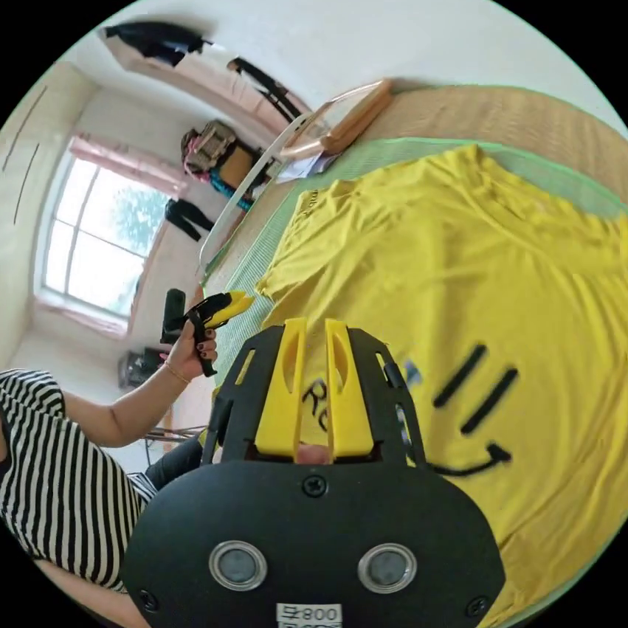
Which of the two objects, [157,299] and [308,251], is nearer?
[308,251]

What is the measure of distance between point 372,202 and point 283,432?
419 millimetres

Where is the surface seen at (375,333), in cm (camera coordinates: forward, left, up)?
(28.1, -8.6, -2.6)

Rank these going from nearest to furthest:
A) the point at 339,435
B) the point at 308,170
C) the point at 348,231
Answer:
1. the point at 339,435
2. the point at 348,231
3. the point at 308,170

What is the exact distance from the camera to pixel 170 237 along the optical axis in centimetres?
282.1

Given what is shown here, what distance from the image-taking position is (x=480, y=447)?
14.2cm

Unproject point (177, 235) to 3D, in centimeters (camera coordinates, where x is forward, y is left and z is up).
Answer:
(286.6, 223.6, 131.1)

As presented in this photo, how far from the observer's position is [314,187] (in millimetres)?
574

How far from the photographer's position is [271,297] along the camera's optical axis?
0.463 metres

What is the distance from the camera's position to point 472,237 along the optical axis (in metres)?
0.220

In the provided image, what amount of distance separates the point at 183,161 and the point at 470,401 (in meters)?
3.281

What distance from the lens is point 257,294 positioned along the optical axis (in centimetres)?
57.4

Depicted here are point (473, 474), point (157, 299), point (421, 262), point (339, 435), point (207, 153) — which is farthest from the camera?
point (157, 299)

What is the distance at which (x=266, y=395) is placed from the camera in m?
0.072

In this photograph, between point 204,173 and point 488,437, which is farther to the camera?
point 204,173

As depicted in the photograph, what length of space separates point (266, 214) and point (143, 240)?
135.71 inches

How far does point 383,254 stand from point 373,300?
7.7cm

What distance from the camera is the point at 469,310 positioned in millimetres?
201

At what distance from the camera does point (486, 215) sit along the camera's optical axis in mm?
210

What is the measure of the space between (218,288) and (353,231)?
0.664 meters

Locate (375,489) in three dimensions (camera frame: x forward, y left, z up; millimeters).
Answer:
(40, -16, -45)

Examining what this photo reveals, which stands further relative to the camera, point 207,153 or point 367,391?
point 207,153

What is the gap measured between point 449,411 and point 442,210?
27.6cm
